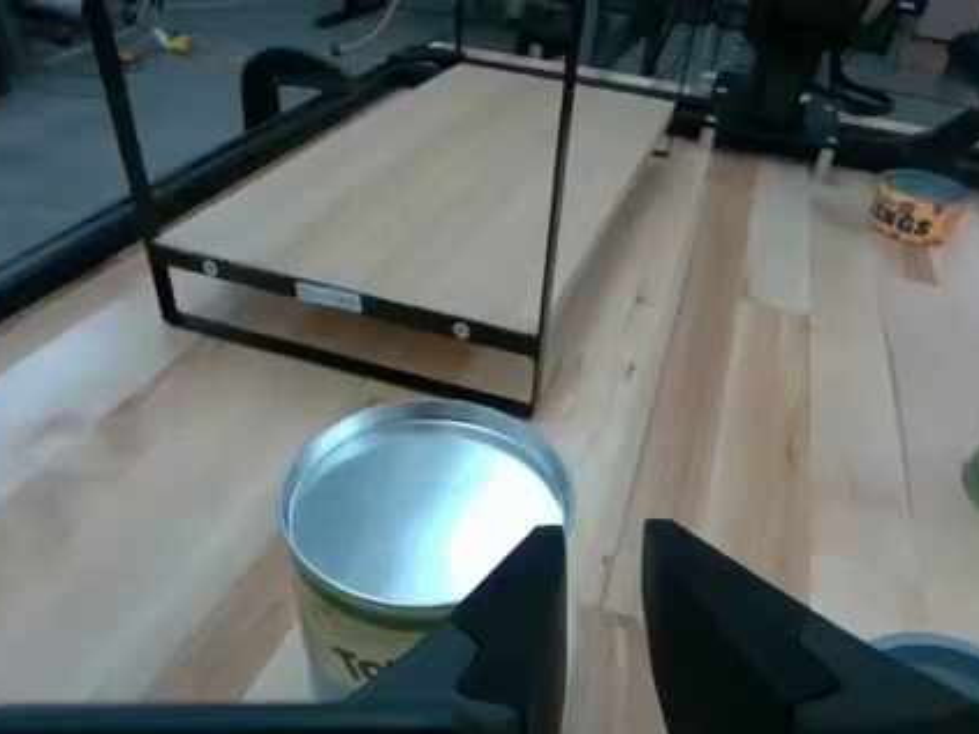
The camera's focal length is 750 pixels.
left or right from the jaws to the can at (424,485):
left
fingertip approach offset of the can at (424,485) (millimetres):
62
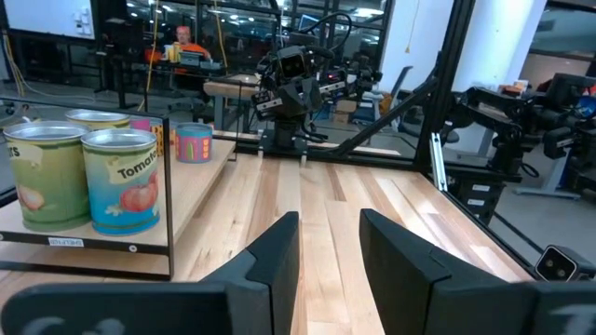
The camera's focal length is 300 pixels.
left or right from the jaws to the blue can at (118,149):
left
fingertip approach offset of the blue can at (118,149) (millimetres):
176
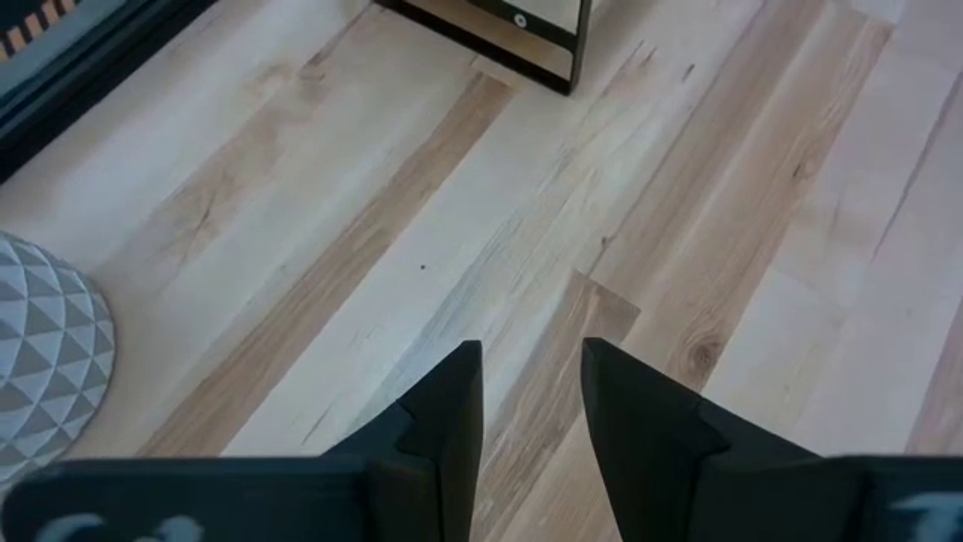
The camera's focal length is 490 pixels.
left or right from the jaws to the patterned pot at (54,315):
left
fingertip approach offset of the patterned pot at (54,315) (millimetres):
102
